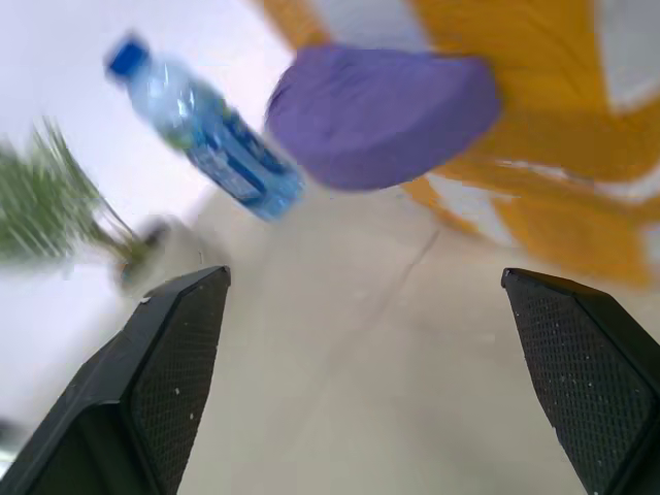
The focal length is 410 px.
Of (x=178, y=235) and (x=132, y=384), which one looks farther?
(x=178, y=235)

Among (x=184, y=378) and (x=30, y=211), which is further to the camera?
(x=30, y=211)

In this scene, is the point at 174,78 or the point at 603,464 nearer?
the point at 603,464

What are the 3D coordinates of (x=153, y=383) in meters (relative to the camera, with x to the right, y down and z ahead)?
(-0.027, 0.021, 0.063)

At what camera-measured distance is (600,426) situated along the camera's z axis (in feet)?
0.221

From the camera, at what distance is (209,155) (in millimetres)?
394

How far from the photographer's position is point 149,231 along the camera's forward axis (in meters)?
0.436

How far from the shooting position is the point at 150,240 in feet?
1.413

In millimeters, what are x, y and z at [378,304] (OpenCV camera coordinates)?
(35, 39, 289)

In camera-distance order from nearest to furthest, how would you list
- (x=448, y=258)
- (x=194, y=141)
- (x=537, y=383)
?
1. (x=537, y=383)
2. (x=448, y=258)
3. (x=194, y=141)

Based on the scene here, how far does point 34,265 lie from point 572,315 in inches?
16.83

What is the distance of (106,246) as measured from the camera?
16.13 inches

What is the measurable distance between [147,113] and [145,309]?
1.139 ft

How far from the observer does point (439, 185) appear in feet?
0.679

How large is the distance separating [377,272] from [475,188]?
0.434ft

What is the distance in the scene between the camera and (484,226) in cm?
22.8

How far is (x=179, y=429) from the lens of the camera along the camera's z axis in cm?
7.0

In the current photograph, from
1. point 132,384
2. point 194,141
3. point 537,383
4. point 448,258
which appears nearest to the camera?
point 132,384

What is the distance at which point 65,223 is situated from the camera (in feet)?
1.198

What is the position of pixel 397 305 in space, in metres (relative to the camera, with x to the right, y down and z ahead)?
(0.047, 0.038, 0.278)

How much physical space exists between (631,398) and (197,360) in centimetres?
7.3

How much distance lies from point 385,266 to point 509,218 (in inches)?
4.78

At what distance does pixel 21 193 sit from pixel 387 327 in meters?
0.336
